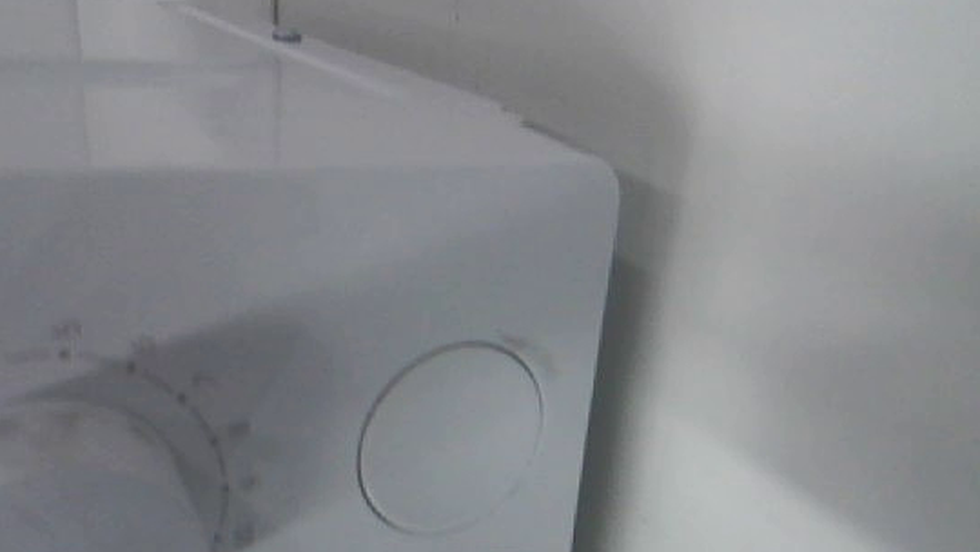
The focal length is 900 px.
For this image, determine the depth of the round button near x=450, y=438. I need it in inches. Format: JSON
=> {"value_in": 6.0}
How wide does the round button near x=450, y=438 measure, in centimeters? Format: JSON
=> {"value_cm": 3.6}
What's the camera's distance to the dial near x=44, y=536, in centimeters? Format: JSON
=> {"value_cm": 10.8}
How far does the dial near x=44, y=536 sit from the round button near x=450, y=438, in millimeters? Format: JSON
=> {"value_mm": 66}
